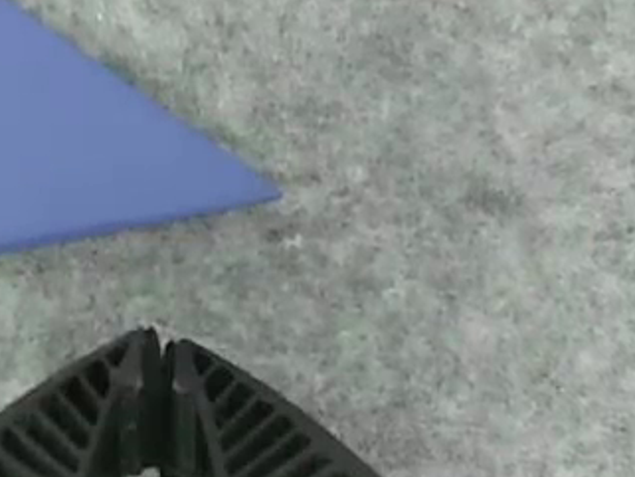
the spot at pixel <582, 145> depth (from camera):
16 centimeters.
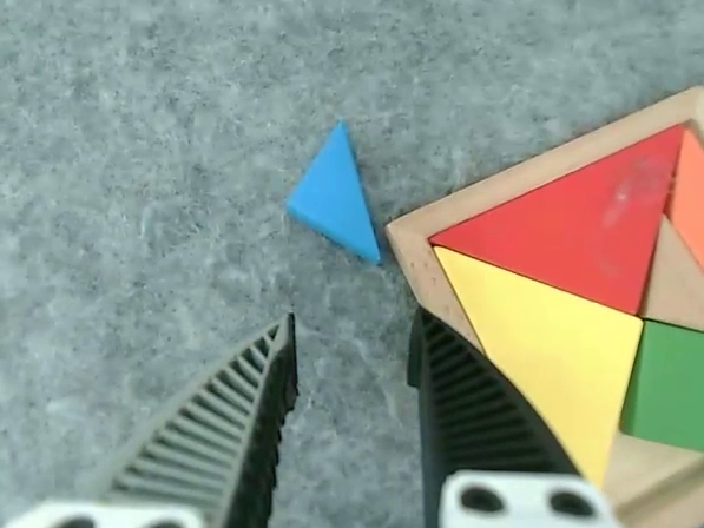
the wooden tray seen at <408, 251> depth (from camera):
16 centimeters.
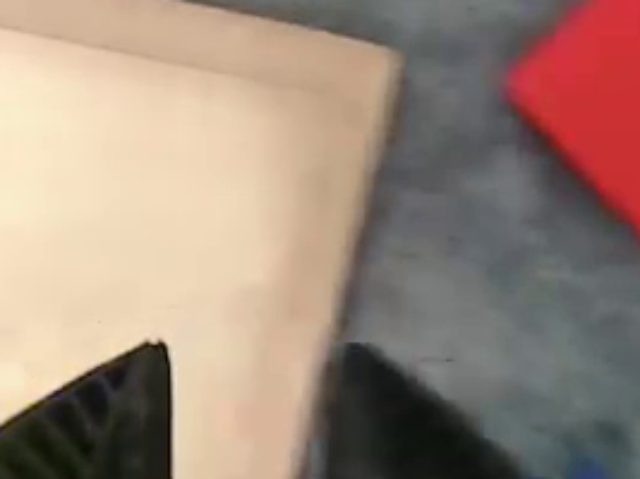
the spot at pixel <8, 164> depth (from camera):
18 centimeters.
